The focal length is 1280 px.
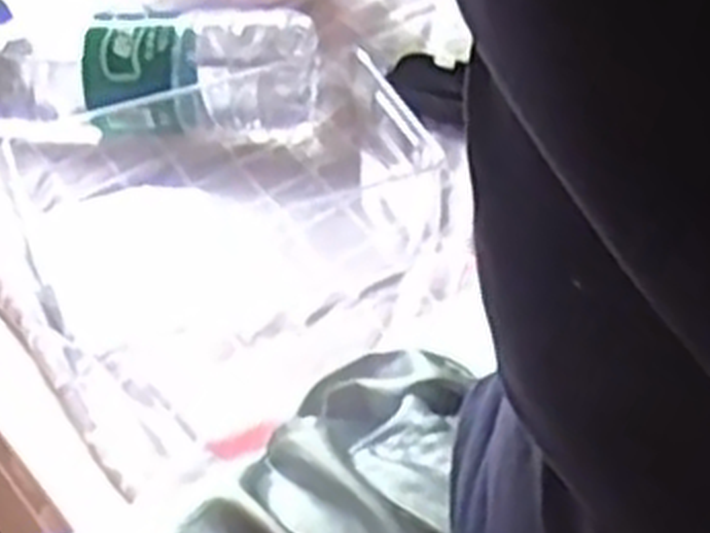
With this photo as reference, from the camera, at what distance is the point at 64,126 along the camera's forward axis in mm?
925

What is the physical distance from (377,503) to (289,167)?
0.465m

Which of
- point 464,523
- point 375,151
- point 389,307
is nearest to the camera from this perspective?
point 464,523

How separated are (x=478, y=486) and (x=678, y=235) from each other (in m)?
0.220

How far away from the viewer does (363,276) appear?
832 mm

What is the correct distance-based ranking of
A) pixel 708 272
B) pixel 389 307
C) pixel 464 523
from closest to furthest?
pixel 708 272
pixel 464 523
pixel 389 307

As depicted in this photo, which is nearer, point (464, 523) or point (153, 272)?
point (464, 523)

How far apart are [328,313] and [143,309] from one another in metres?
0.116

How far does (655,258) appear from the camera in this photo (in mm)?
275

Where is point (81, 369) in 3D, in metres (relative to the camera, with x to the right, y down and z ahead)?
(-0.162, 0.061, 0.750)

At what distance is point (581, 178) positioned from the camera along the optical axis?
0.930ft

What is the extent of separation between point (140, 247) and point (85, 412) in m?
0.148

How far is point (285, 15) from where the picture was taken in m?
0.951

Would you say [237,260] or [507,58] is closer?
[507,58]

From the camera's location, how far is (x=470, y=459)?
49.7cm

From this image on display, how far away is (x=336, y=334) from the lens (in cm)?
78.6

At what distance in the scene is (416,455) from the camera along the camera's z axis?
1.713ft

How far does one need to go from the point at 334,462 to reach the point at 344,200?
1.357 feet

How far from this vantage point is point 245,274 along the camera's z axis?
32.83 inches

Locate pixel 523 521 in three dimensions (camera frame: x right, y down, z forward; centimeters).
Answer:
(5.2, 8.0, 41.0)

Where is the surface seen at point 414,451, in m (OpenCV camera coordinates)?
(0.024, 0.075, 0.523)

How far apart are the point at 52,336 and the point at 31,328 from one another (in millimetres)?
14

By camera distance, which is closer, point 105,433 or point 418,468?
point 418,468
